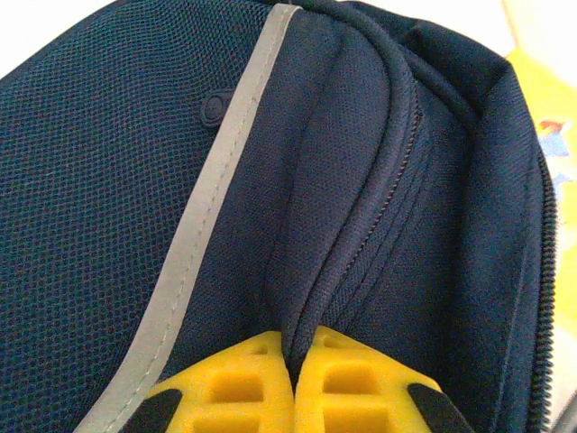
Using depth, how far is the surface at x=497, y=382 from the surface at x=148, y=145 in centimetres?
about 12.4cm

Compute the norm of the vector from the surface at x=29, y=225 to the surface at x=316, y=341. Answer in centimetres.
about 9.8cm

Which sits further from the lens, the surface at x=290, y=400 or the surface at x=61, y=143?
the surface at x=61, y=143

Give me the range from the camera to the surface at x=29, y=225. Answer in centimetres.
about 11.2cm

